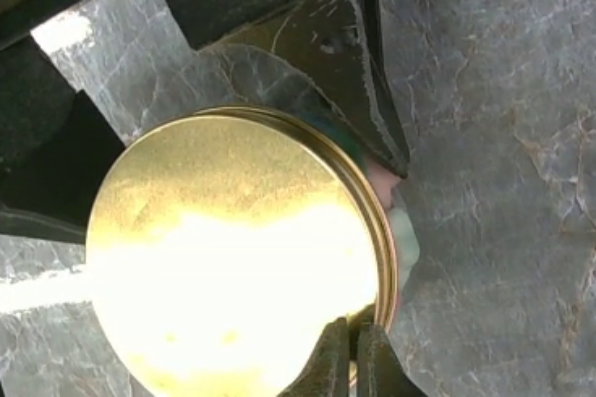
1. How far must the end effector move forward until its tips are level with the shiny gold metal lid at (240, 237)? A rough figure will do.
2 centimeters
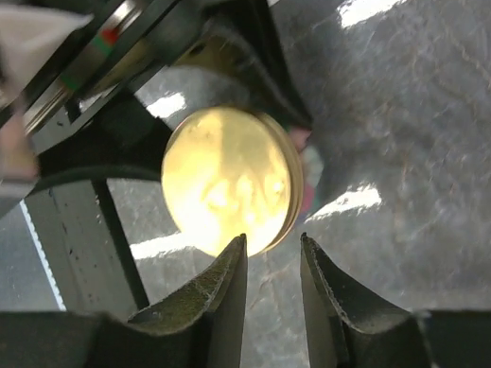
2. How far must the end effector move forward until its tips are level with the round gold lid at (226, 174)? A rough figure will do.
5 centimeters
